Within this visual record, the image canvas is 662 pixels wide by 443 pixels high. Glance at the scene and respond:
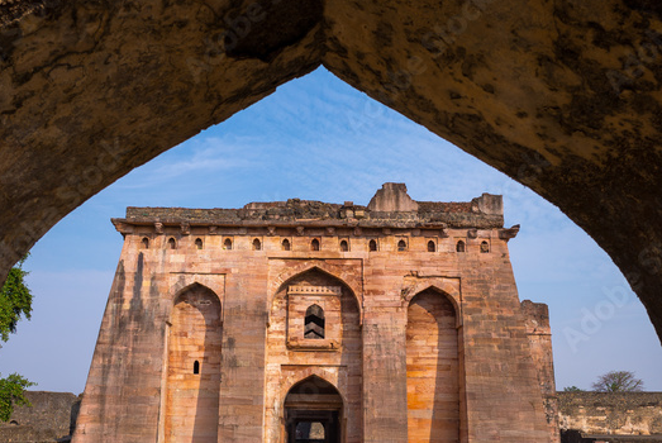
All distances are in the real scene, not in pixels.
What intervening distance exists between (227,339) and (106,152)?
1524 cm

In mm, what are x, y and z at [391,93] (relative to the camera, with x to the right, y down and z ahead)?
(306, -639, 3431)

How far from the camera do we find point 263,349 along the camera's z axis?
1791cm

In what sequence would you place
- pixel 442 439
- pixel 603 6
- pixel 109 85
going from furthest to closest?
pixel 442 439 → pixel 109 85 → pixel 603 6

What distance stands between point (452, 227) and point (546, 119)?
16.4 m

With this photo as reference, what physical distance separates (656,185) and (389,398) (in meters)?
15.4

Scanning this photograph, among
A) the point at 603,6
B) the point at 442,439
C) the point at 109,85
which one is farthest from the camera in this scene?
the point at 442,439

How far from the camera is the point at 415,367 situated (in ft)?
60.0

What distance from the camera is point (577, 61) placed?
2472mm

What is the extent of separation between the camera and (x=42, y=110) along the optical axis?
2.61 metres

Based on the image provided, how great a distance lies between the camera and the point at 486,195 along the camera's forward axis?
837 inches

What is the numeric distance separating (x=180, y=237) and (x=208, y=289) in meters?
1.68

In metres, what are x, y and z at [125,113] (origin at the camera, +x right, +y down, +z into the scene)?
(-0.89, -0.46, 2.96)

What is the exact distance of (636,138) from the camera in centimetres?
261

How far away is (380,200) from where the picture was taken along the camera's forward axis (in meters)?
21.3

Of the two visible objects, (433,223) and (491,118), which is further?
(433,223)

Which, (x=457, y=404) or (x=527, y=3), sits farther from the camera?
(x=457, y=404)

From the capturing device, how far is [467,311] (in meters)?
18.2

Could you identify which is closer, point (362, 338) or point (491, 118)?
point (491, 118)

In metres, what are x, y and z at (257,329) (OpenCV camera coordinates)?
(-1.99, 2.96, 18.10)

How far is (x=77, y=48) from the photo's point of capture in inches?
97.0

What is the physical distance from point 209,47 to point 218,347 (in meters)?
16.3

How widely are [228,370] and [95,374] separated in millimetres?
3381
